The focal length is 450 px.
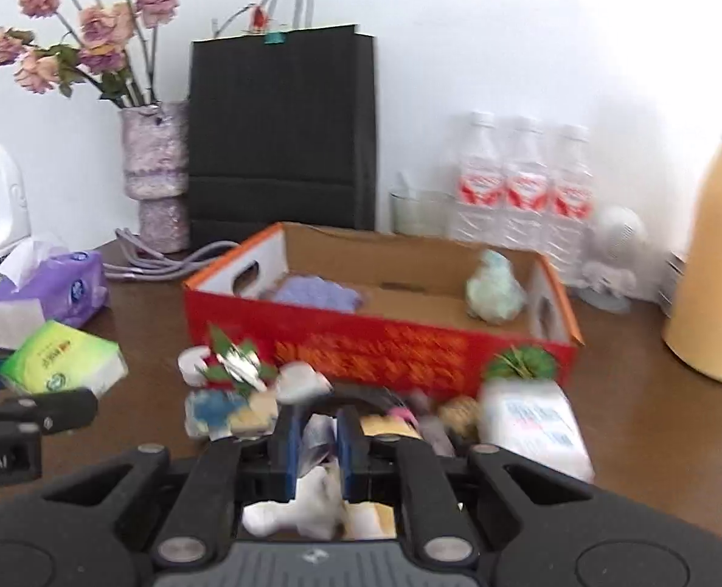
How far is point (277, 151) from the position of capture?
0.56m

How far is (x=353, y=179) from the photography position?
543 millimetres

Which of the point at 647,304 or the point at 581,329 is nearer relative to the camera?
the point at 581,329

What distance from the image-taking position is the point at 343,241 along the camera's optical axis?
0.56 metres

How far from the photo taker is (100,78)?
574 millimetres

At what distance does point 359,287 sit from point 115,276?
0.34m

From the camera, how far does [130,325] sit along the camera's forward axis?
0.46 meters

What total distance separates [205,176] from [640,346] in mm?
610

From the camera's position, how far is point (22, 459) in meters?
0.11

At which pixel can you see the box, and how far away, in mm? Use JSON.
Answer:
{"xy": [376, 352], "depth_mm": 350}

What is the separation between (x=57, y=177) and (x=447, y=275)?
85.1cm

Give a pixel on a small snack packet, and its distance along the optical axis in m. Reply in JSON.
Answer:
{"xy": [228, 413], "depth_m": 0.301}

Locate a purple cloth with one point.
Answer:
(316,294)

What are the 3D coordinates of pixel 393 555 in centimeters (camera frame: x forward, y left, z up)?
(5.5, -0.5, -3.6)

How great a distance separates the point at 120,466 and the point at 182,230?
26.03 inches

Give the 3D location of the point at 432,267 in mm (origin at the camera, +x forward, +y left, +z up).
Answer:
(544, -87, 31)

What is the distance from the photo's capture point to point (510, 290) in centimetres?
46.9

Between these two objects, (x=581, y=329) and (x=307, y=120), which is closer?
(x=581, y=329)

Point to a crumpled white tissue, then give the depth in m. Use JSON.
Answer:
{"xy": [310, 498], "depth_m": 0.237}

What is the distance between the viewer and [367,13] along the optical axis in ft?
1.83

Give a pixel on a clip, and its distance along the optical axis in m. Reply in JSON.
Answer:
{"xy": [234, 367], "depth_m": 0.339}

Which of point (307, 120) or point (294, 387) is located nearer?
point (294, 387)
